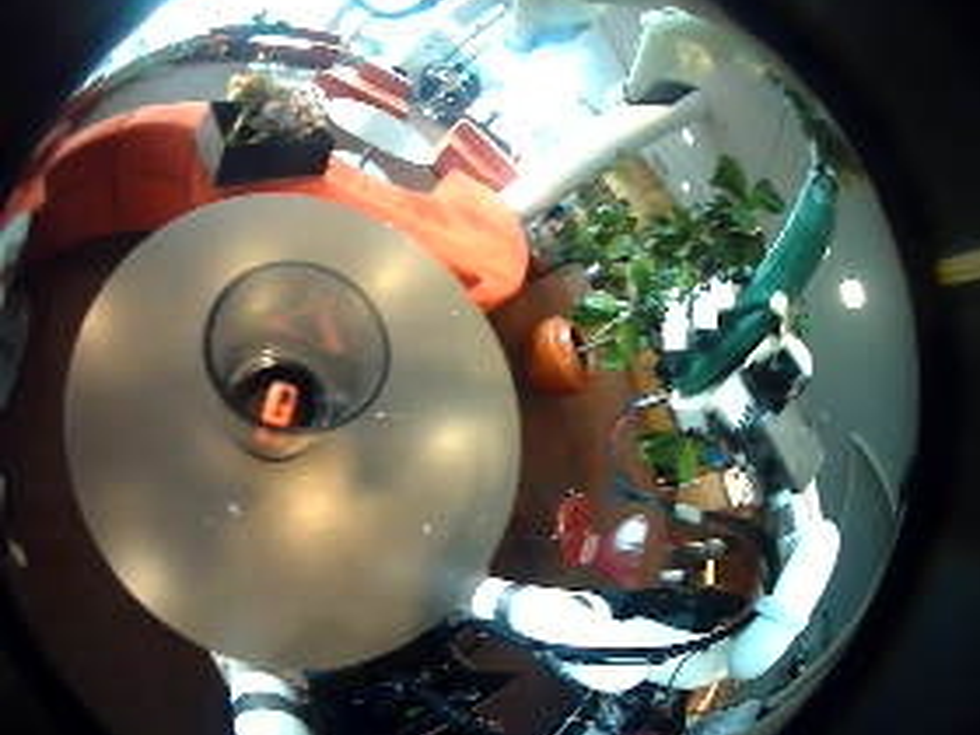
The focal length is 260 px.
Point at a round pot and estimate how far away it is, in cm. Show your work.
Position in the image: (554, 358)
Edges: (556, 316), (556, 390)
Span in the image = 390 - 316 = 74 px
True span ~ 57.3 cm
Distance from the camera = focal length * true span / span in the image = 260 * 57.3 / 74 = 201.3 cm
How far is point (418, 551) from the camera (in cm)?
39.7
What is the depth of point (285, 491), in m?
0.304
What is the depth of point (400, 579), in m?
0.361
